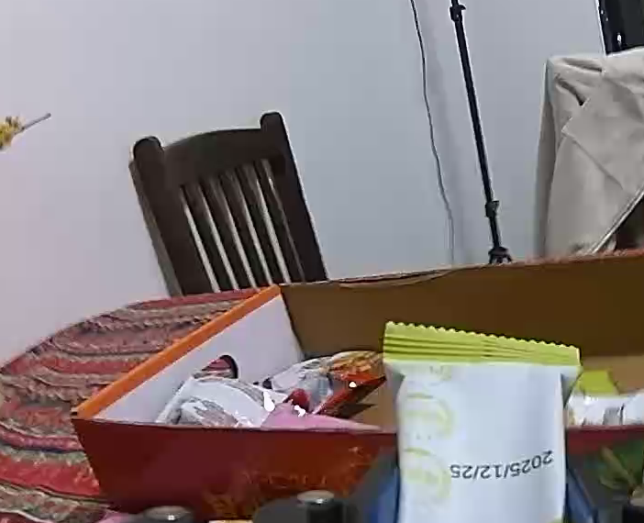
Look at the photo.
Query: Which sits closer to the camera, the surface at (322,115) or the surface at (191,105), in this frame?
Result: the surface at (191,105)
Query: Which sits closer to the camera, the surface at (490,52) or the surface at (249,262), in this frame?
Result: the surface at (249,262)
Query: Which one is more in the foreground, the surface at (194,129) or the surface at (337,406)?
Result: the surface at (337,406)
